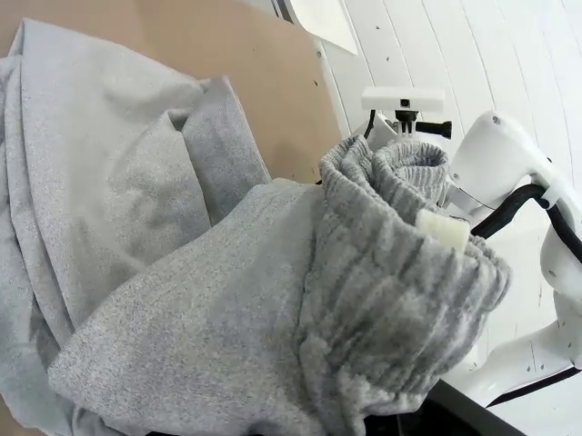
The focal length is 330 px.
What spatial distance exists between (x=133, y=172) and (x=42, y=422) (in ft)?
0.659

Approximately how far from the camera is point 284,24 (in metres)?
0.575

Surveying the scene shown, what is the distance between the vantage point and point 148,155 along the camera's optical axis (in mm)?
261

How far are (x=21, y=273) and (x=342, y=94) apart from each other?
1.347 m

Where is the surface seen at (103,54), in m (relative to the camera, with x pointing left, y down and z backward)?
(0.160, -0.145, -0.223)

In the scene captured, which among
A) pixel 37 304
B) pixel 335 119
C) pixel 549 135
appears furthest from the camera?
pixel 549 135

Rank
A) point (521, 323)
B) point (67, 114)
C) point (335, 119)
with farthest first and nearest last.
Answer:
point (521, 323) > point (335, 119) > point (67, 114)

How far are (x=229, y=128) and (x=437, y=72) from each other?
1159 mm

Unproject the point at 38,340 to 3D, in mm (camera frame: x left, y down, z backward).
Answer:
(155, 72, -151)

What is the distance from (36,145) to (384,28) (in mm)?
1304

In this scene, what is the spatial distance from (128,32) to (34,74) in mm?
119

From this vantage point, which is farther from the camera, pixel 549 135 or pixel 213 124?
pixel 549 135

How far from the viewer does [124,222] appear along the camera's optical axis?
9.05 inches

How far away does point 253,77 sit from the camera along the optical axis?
44.2 cm

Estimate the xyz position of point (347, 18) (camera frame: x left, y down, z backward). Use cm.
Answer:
(-23.5, -83.1, -114.6)

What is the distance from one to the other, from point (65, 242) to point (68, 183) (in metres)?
0.041

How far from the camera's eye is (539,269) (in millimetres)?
1269

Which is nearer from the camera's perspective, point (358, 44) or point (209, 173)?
point (209, 173)

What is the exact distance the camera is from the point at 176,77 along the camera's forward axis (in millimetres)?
304

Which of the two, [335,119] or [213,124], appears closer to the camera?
[213,124]

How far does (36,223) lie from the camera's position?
0.545ft

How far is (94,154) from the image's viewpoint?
213 millimetres

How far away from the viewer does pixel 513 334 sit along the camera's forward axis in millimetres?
1489
